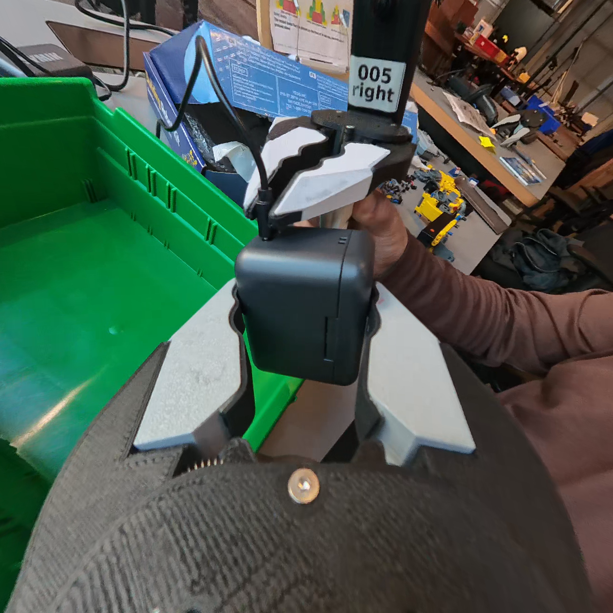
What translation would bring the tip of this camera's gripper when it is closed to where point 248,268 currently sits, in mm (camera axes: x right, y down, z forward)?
(-24, -1, -46)

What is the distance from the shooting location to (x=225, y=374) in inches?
3.05

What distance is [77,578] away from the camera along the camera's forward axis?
0.04 m

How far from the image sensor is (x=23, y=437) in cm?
16.6

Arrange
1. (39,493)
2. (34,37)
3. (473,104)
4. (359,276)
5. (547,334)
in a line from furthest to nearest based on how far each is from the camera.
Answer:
(473,104), (34,37), (547,334), (39,493), (359,276)

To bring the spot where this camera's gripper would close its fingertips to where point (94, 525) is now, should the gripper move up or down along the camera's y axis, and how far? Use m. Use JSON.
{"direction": "down", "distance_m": 0.056}

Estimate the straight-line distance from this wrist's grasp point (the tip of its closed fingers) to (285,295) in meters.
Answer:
0.05

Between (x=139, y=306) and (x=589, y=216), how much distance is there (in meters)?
3.71

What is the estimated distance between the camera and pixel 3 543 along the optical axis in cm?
11.0

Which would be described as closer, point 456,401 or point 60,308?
point 456,401

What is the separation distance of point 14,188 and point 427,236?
48.5 centimetres

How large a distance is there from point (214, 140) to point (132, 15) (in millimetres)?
2297

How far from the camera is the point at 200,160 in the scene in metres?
0.28

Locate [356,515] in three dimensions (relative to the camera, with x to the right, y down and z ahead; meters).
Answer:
(0.009, 0.037, 0.046)

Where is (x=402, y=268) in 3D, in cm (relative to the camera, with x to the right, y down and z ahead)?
(10.4, -4.1, 28.0)

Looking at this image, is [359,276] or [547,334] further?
[547,334]

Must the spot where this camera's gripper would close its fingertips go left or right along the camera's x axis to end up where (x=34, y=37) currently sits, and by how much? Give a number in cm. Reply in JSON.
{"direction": "left", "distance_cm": 36.8}

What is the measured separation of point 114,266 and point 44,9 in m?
0.48

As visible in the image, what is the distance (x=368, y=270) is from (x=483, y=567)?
0.273ft

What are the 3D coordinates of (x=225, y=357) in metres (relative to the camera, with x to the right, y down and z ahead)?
(-0.026, 0.016, 0.084)

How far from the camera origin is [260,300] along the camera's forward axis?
0.370 ft

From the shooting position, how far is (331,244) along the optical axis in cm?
11.0

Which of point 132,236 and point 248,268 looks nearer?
point 248,268

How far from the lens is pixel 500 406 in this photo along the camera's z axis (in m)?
0.07

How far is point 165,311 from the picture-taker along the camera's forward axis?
24.4 centimetres

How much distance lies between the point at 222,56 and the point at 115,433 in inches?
11.23

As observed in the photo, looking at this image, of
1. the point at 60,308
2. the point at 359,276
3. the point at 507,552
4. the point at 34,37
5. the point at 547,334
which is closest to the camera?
the point at 507,552
